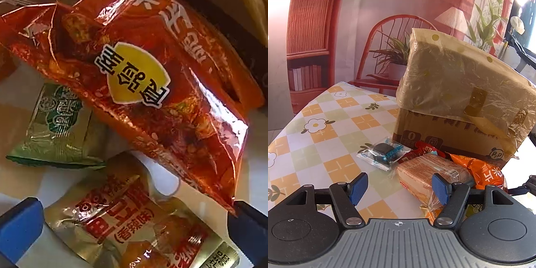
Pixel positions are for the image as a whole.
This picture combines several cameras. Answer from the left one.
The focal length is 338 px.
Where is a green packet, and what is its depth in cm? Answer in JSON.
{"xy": [59, 128], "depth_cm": 17.2}
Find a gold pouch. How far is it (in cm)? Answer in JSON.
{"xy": [155, 241], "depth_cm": 15.2}
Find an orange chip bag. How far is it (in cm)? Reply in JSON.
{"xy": [137, 78], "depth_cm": 13.9}
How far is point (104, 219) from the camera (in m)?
0.157
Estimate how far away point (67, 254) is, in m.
0.149
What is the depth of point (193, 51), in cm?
15.3
